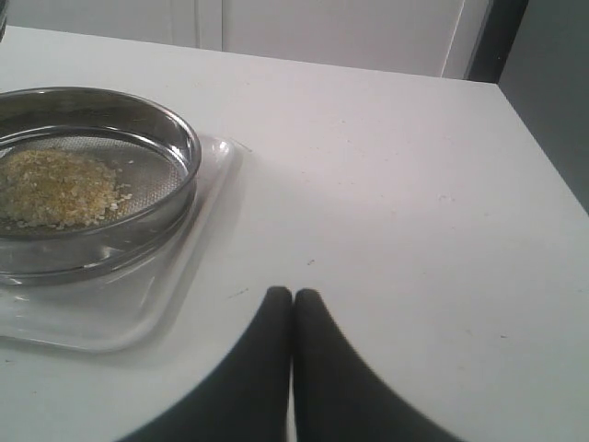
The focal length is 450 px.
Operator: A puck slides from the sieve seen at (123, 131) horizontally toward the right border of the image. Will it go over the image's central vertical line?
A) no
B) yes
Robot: B) yes
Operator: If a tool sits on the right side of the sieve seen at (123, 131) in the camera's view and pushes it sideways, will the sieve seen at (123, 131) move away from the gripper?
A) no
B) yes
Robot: B) yes
